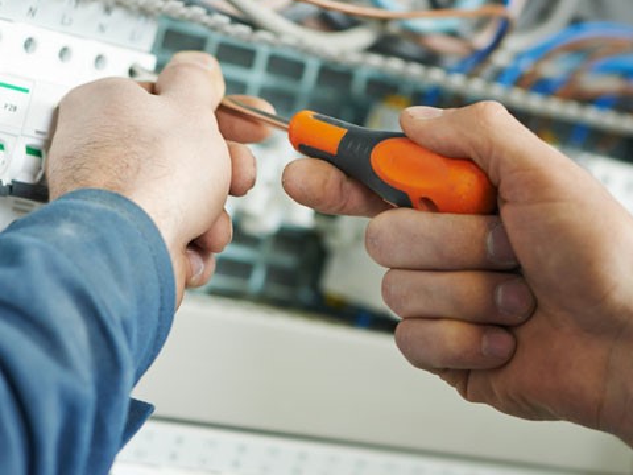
Q: From the camera, how far is the screwdriver at pixel (x=384, y=161)?
A. 0.75m
B. 1.25m
A: A
Q: Give me the direct distance from the spot at (x=32, y=257) to the screwdriver at pixel (x=384, y=161).
A. 0.20m
B. 0.11m
A: A
Q: Judging by depth only, is the spot at (x=32, y=257) nearer to the viewer than the spot at (x=514, y=195)?
A. Yes
B. No
A: A
Q: Could you work out the distance between the spot at (x=522, y=293) and the spot at (x=514, y=195)?
A. 0.06m
B. 0.09m
C. 0.14m
A: A
Q: Check whether the distance from the camera to the spot at (x=449, y=289) is below 0.3m.
A. No
B. Yes
A: A
Q: Depth of the spot at (x=522, y=293) from the viewer?
A. 0.37m
B. 0.78m
C. 0.18m
D. 0.09m
A: B
